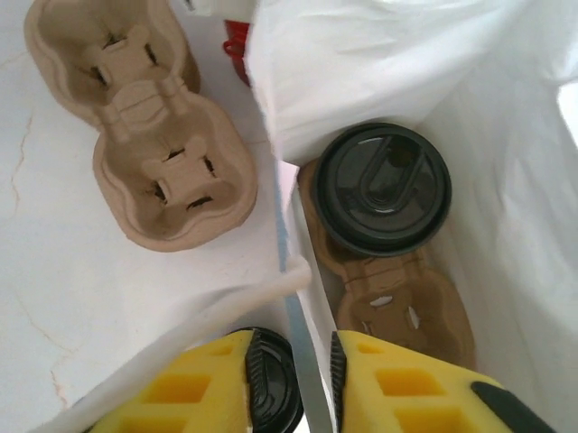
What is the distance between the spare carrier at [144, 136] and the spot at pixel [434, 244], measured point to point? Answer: Around 24.7 centimeters.
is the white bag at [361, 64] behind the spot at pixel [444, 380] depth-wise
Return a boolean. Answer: True
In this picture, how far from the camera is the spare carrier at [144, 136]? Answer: Around 26.3 centimeters.
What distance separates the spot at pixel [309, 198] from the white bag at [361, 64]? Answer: Around 13.6 centimeters.
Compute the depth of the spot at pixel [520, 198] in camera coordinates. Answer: Around 17.9 centimeters.
